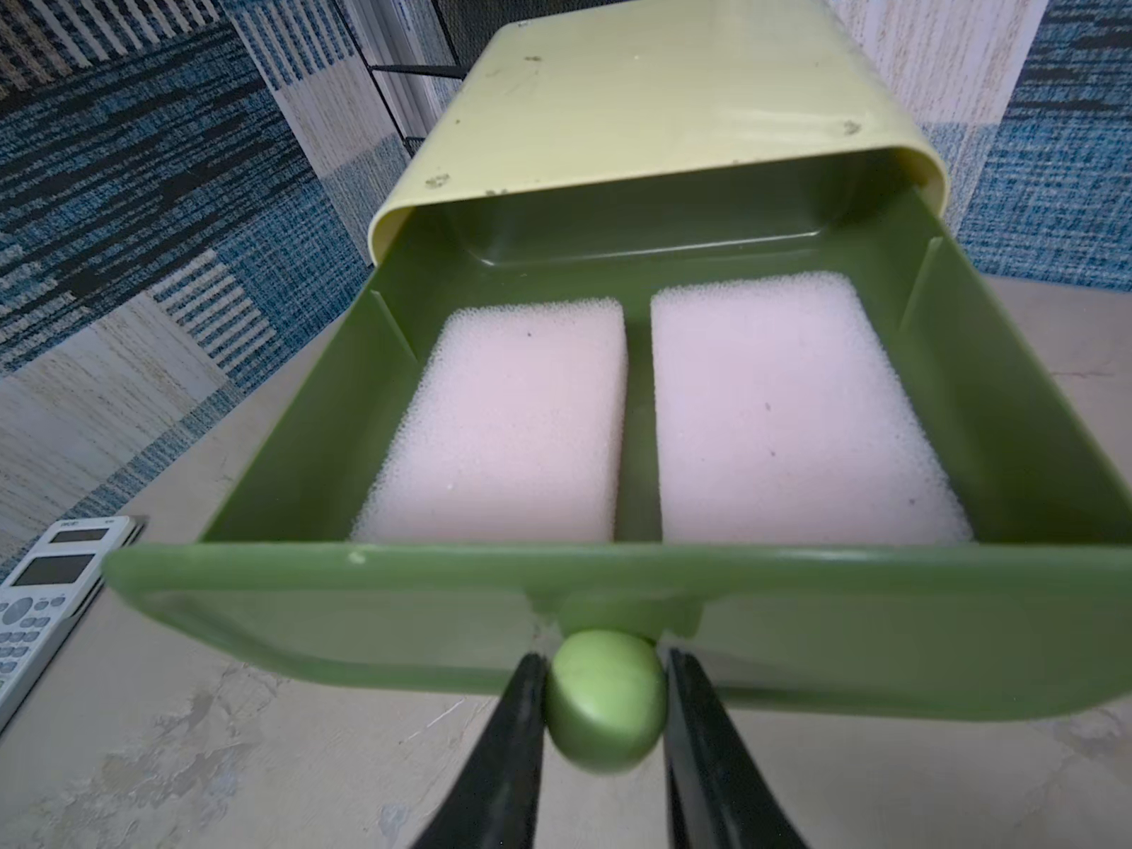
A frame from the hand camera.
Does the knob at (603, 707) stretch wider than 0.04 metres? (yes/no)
No
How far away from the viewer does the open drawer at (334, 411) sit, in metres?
About 0.154 metres
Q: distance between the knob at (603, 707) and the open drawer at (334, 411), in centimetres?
About 12.4 centimetres
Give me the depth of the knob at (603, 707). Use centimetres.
About 8.0 centimetres
